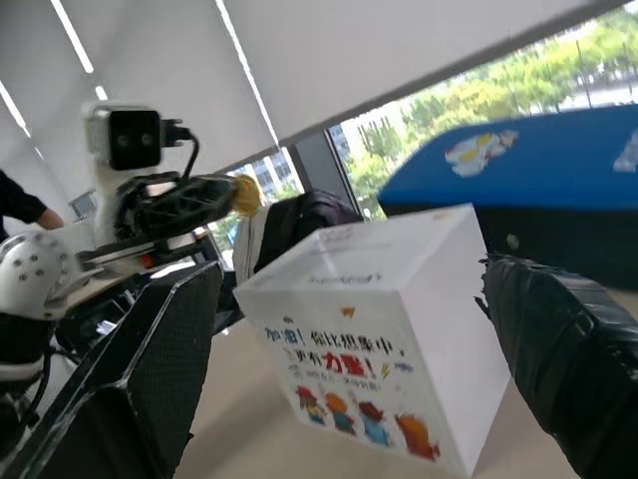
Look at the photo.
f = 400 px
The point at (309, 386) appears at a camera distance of 31 cm.
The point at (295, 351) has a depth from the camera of 30 cm.
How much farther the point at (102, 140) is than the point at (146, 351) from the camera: 19 cm.
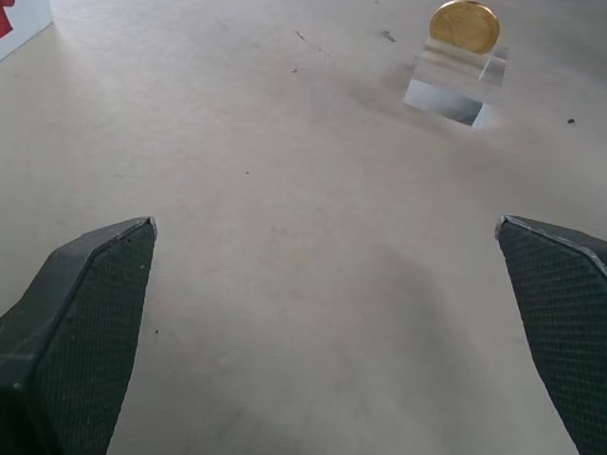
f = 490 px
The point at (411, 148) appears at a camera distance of 16 cm.
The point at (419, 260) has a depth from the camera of 13 cm.
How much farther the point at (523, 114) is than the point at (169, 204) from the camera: 5 cm.
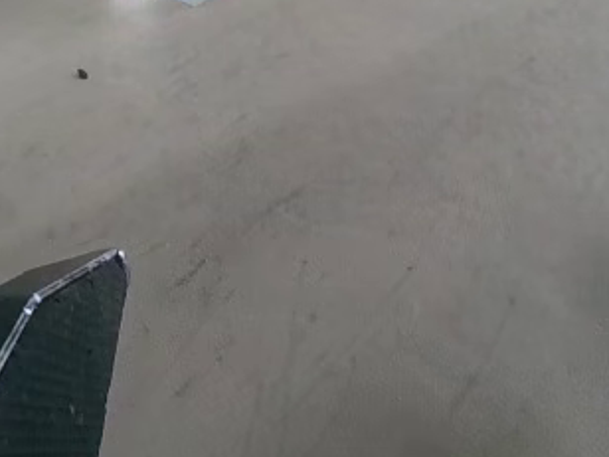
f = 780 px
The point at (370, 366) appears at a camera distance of 12 cm.
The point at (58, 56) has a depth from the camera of 17 cm.
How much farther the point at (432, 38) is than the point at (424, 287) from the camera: 5 cm.
